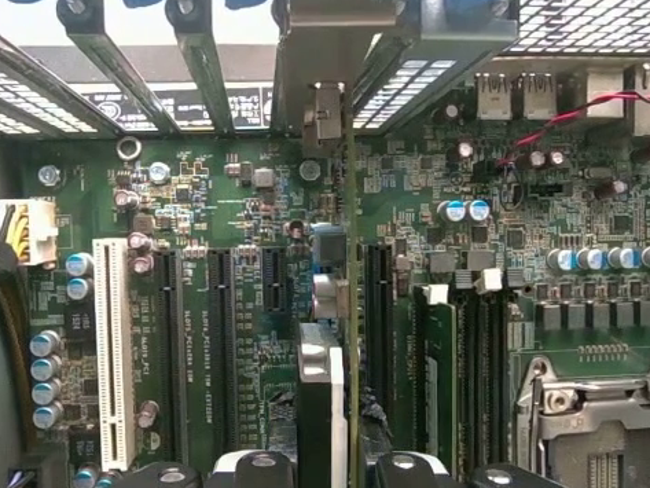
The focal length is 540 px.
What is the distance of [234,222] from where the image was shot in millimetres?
211

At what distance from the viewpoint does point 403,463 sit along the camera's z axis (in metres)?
0.107

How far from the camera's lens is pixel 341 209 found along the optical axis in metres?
0.213

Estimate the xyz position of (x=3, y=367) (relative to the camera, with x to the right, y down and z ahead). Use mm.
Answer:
(-120, 46, 194)

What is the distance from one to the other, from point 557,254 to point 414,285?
59 millimetres

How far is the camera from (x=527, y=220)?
8.81 inches

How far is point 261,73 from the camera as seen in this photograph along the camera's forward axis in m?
0.214

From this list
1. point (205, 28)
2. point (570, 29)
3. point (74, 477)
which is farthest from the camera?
point (74, 477)

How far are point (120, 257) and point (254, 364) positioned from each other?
66 millimetres

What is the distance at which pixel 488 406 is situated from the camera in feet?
0.726

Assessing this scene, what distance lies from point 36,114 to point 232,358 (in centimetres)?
11.1

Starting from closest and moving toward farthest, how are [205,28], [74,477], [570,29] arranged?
[205,28], [570,29], [74,477]

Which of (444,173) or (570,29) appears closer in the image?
(570,29)

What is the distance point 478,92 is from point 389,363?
0.356ft

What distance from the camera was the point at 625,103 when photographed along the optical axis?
0.199 metres

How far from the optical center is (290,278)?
0.213 metres

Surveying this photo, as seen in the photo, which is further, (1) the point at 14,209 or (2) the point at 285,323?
(2) the point at 285,323

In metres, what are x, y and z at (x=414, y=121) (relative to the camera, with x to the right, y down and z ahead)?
(0.035, -0.048, 0.217)

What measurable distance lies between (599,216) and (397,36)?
15.6 cm

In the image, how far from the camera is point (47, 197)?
0.661 feet

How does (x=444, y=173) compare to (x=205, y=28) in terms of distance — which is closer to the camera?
(x=205, y=28)

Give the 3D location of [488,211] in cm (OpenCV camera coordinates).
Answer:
(6.4, -1.3, 21.6)

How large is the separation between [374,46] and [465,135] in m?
0.110
